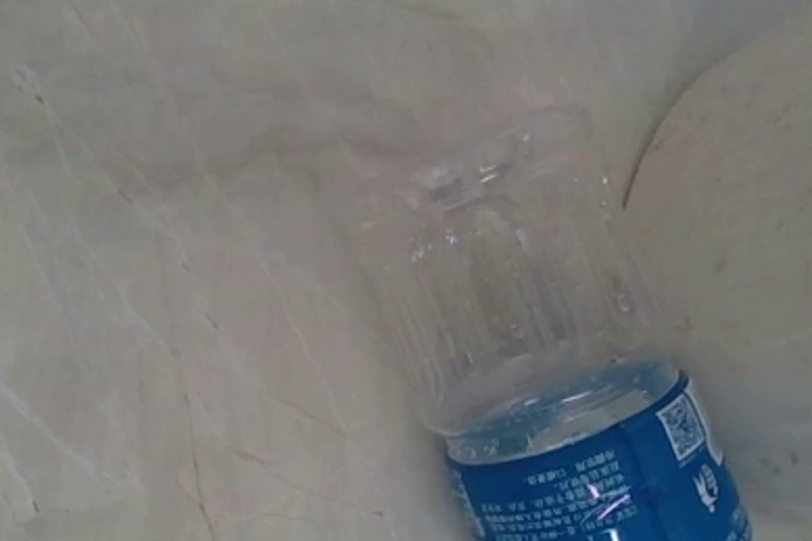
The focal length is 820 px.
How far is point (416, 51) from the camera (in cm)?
24.3
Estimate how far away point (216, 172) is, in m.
0.219
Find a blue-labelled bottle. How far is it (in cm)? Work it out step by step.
Location: (593, 483)
Endpoints: (463, 506), (702, 407)
Size in the image = √((702 - 463)² + (506 - 407)²) = 259 px
Real size ≈ 5.9 cm
Distance = focal length · real size / size in the image = 820 · 5.9 / 259 = 18.7 cm
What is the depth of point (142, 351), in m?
0.208
